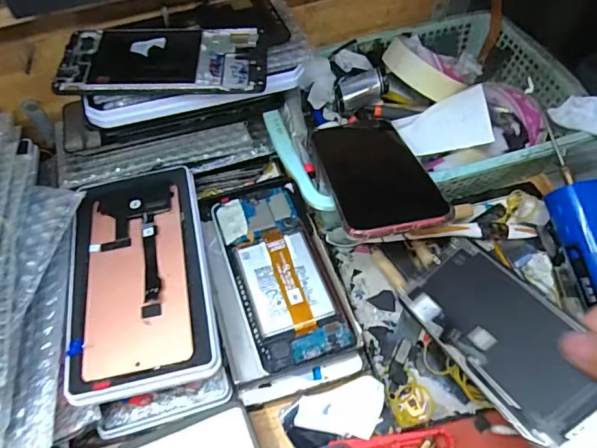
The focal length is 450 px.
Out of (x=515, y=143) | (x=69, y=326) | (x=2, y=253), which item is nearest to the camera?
(x=2, y=253)

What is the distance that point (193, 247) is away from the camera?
336 millimetres

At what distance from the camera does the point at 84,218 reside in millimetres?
357

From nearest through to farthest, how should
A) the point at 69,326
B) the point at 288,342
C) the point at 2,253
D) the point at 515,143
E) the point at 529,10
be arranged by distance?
the point at 2,253 < the point at 69,326 < the point at 288,342 < the point at 515,143 < the point at 529,10

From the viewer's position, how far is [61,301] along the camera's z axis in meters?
0.31

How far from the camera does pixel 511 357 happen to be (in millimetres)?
309

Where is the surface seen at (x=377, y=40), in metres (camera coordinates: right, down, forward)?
(0.079, -0.185, 0.463)

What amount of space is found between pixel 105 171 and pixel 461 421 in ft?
1.11

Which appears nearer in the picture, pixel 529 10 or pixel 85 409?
pixel 85 409

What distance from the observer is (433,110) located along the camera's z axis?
41.9 centimetres

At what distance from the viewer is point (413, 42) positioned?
469 mm

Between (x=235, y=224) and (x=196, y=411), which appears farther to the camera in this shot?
(x=235, y=224)

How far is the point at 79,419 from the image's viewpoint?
11.33 inches

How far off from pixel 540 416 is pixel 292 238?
20.9 cm

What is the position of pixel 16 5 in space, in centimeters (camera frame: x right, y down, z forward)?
(-17.7, -13.7, 27.0)

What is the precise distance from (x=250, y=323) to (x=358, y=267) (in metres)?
0.11

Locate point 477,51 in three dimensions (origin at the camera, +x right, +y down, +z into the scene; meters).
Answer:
(0.189, -0.183, 0.496)

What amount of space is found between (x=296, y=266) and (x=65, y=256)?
180 mm

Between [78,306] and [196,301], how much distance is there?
0.284ft

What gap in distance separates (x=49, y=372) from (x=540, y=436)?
30.7 centimetres

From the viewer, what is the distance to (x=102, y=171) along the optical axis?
377mm

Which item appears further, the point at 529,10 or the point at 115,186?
the point at 529,10

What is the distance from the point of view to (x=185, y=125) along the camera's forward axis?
0.39m
